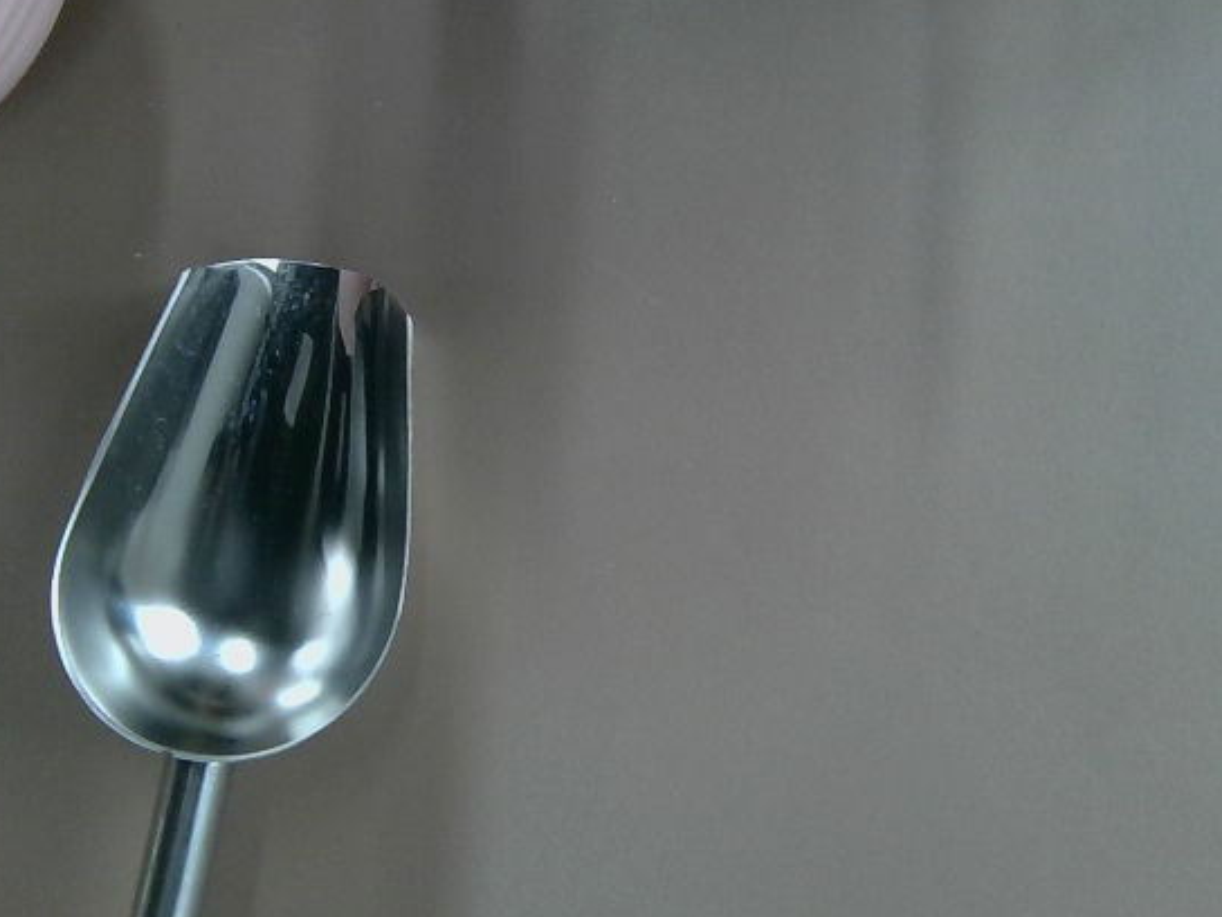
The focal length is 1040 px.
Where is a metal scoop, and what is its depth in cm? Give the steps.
Location: (228, 585)
Opposite edges: (55, 568), (359, 690)
Size in pixels = √((359 − 55)² + (690 − 568)²) = 328 px
True size ≈ 9.2 cm
Distance from the camera = focal length × true size / size in pixels = 1040 × 9.2 / 328 = 29.2 cm
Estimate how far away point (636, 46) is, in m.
0.32
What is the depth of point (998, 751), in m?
0.33
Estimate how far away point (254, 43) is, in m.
0.32
